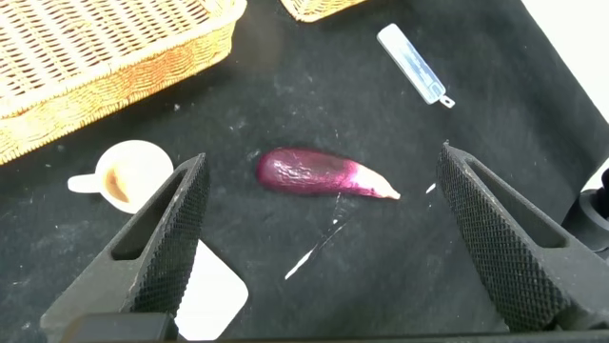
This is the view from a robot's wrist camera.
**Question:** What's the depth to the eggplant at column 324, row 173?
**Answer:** 30.6 cm

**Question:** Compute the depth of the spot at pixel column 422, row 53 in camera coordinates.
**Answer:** 46.1 cm

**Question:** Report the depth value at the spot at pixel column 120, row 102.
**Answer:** 27.4 cm

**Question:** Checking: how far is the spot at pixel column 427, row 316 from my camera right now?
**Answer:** 34.2 cm

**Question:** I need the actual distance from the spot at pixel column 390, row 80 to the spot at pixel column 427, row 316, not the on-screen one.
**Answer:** 29.9 cm

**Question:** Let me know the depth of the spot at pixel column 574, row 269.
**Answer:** 7.2 cm

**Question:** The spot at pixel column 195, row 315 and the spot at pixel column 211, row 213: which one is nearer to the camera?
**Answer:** the spot at pixel column 195, row 315

